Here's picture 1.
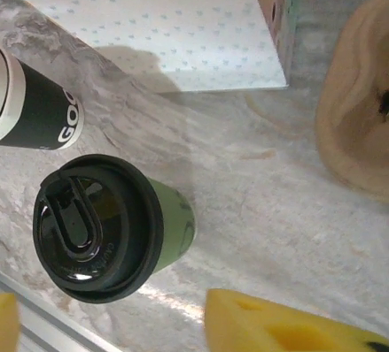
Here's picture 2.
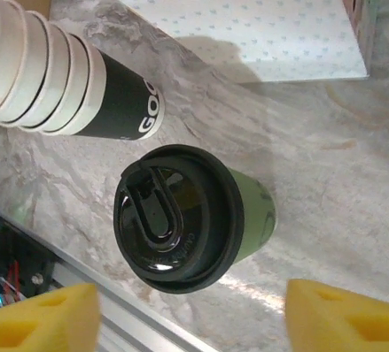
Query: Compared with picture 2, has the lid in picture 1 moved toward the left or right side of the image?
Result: Left
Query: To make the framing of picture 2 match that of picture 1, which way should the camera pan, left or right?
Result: Right
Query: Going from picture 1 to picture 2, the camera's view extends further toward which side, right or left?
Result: Left
